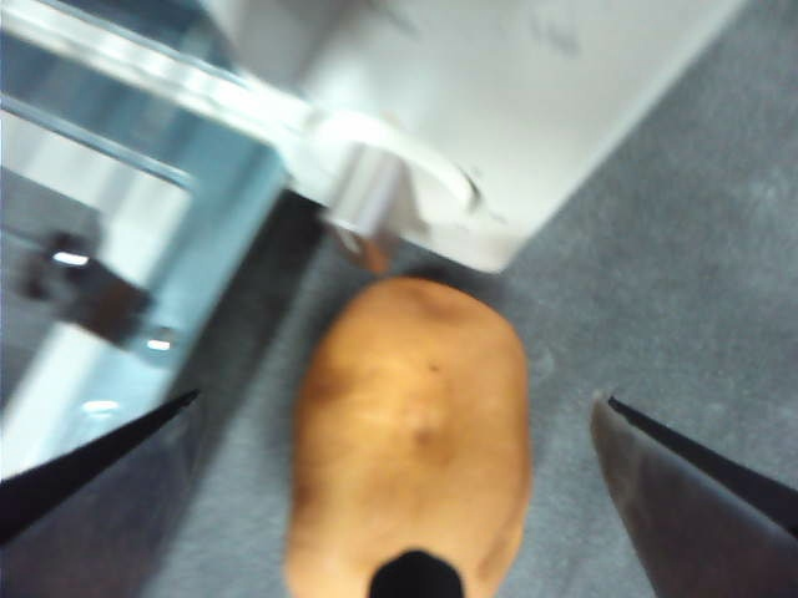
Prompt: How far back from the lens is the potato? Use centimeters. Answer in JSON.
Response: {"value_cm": 12.8}

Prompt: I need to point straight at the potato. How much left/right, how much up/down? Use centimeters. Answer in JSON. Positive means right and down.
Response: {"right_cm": 0.1, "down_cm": 0.3}

